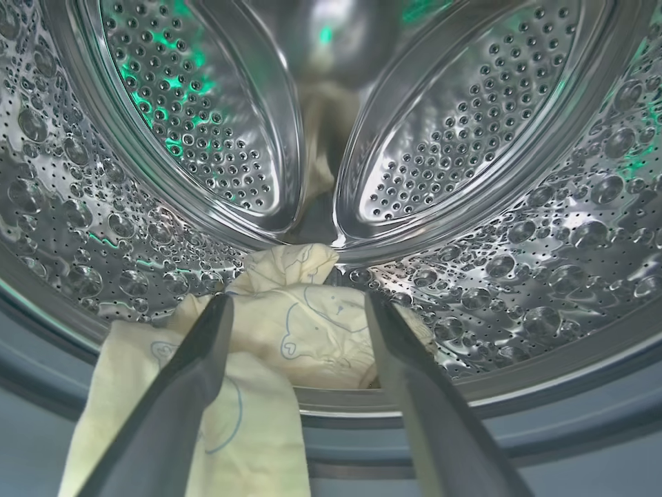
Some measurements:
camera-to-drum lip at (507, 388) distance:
7.3 in.
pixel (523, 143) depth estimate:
14.4 in.
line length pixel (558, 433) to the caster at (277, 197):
Not found.
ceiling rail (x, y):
Not found.
